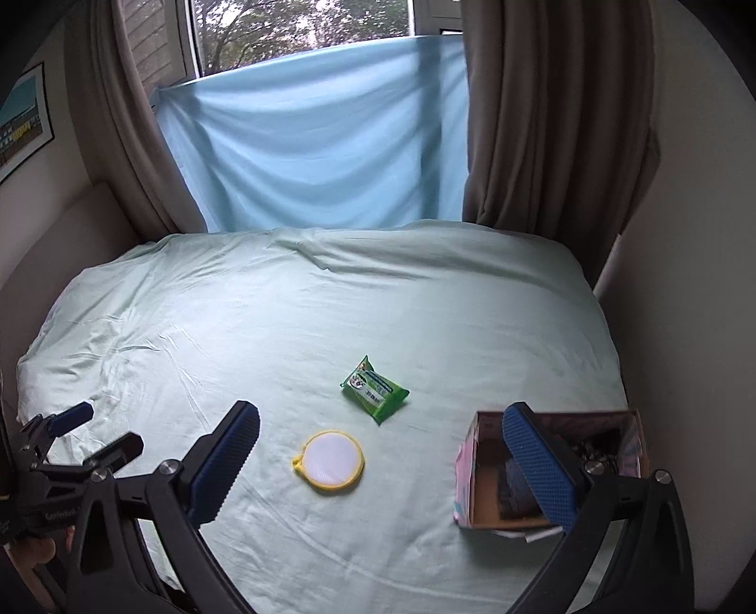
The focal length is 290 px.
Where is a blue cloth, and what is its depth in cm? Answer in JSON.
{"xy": [321, 132], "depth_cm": 78.4}
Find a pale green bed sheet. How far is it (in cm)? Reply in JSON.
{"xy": [425, 307], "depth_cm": 59.8}
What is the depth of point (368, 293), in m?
0.639
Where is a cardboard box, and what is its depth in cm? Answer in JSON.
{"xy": [466, 464], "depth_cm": 33.4}
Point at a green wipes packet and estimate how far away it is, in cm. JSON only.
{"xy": [373, 389], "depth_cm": 46.5}
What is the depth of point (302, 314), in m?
0.625
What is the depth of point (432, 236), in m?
0.691
